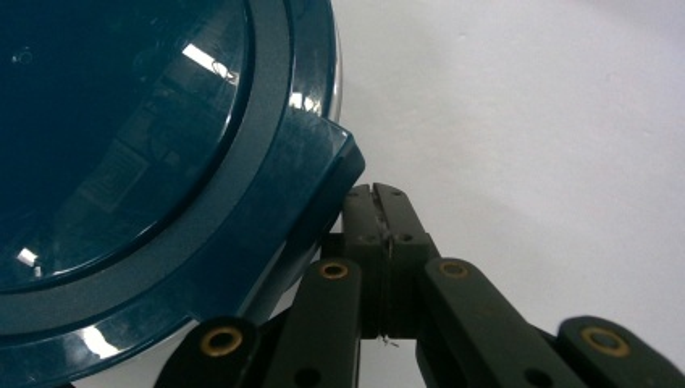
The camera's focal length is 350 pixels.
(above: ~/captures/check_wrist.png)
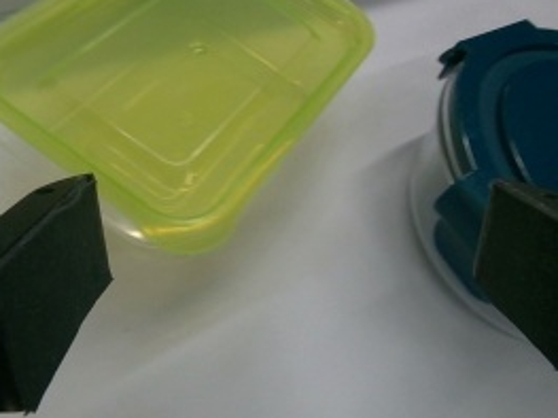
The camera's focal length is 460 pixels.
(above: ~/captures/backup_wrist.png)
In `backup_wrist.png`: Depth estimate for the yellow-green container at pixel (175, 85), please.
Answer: 174 mm
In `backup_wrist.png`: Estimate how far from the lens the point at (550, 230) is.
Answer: 83 mm
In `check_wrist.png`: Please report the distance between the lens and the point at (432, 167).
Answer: 144 mm
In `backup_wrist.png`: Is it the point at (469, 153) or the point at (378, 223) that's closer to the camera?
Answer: the point at (469, 153)
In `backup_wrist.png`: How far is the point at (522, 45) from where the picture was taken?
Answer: 204 mm
